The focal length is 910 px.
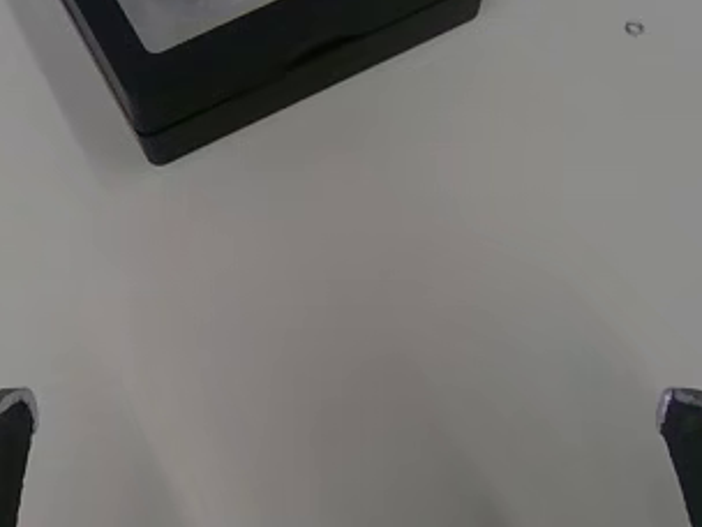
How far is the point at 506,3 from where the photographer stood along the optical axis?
175 millimetres

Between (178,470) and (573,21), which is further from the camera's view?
(573,21)

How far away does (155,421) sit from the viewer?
0.445 ft

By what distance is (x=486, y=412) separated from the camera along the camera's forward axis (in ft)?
0.446

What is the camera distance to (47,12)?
17.8 cm

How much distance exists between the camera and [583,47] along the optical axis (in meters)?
0.169

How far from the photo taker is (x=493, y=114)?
0.536ft

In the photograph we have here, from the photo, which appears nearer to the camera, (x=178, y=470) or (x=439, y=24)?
(x=178, y=470)

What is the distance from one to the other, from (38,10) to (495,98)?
0.090m

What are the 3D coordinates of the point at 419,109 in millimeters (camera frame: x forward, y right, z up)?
(165, 12, 27)

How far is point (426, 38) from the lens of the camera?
6.70 inches

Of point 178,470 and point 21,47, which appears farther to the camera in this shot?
point 21,47

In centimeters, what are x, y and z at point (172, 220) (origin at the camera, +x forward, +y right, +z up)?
(15.5, -3.1, 0.7)

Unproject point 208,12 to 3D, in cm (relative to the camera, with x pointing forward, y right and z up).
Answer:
(17.3, -2.7, 4.7)

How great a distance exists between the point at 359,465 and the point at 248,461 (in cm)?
1.6

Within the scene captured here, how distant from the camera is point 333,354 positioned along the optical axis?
14.1 centimetres

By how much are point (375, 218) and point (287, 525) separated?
53 mm

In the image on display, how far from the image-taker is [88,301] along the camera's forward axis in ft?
0.482

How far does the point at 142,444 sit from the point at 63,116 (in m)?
0.066
